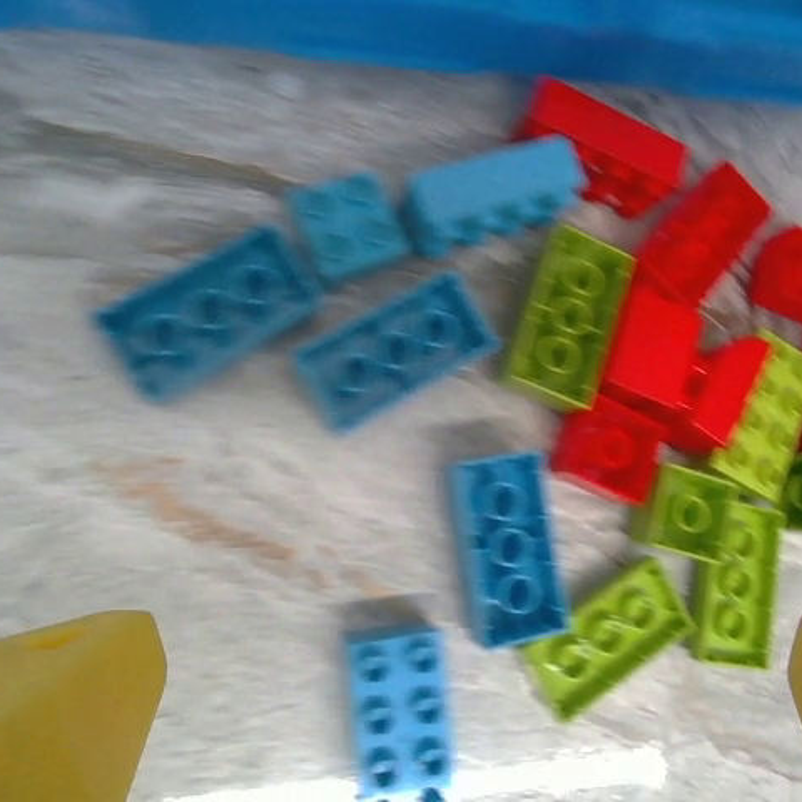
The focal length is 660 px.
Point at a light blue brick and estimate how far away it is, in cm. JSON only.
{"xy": [400, 704], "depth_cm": 21.1}
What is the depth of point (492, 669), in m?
0.24
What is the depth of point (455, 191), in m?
0.23
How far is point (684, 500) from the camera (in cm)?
24.6
